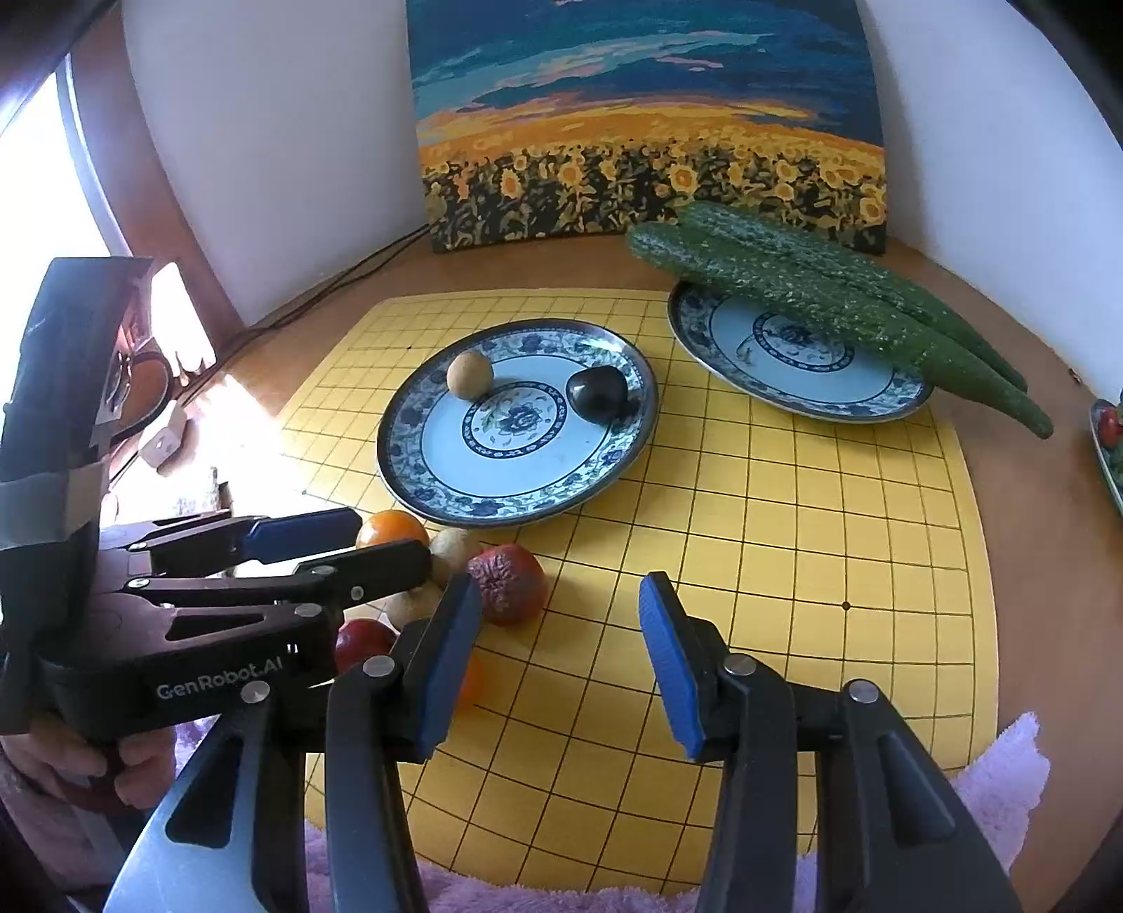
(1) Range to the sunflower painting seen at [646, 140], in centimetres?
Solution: 32 centimetres
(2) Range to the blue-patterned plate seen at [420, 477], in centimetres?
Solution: 21 centimetres
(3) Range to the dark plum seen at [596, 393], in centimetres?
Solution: 20 centimetres
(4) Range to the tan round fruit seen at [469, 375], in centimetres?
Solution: 23 centimetres
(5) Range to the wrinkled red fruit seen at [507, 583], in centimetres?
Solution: 14 centimetres
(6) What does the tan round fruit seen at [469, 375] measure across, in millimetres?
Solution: 27 millimetres
